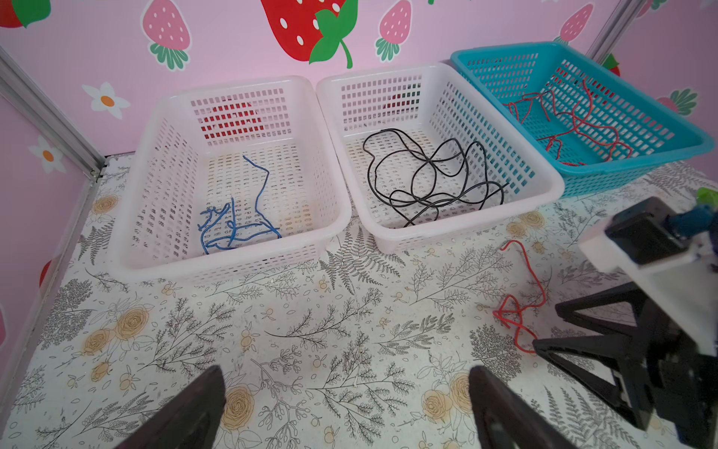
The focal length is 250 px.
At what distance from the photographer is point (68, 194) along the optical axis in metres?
0.467

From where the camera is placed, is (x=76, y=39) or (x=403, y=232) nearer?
(x=403, y=232)

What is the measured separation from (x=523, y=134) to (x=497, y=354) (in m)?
0.286

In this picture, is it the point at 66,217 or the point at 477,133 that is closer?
the point at 477,133

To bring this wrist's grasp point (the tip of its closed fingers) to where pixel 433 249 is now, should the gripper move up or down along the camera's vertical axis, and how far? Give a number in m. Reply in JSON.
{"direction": "up", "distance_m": 0.026}

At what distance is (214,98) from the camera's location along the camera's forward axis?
0.451 metres

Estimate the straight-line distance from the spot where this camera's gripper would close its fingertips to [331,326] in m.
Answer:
0.239

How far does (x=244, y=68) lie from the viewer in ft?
1.470

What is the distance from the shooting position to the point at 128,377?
0.298 m

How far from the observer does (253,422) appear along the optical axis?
272 millimetres

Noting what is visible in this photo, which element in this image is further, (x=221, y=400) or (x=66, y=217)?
(x=66, y=217)

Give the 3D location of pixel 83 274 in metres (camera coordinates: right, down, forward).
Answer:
(-0.396, 0.057, 0.372)

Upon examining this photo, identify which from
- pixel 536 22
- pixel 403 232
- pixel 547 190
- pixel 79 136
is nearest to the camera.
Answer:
pixel 403 232

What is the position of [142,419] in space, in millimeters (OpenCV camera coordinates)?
(-228, 192, 275)

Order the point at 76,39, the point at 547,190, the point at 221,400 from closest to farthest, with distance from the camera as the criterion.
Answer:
the point at 221,400
the point at 547,190
the point at 76,39

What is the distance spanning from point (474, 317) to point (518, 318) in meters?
0.055

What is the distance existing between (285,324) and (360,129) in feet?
1.200

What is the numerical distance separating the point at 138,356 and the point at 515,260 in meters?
0.518

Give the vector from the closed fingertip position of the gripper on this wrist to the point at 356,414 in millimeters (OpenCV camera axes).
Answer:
(6, 135, 179)

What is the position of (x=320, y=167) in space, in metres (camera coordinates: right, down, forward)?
(-0.045, -0.092, 0.377)

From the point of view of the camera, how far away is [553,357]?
0.806ft

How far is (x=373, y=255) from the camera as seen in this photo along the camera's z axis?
379mm

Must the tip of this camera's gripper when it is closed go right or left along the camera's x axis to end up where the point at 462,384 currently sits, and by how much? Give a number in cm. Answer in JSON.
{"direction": "right", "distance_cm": 12.7}

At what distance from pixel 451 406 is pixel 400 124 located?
0.455 m

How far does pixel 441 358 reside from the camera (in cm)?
30.1

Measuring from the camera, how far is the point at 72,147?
1.503 feet

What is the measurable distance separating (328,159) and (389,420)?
299 millimetres
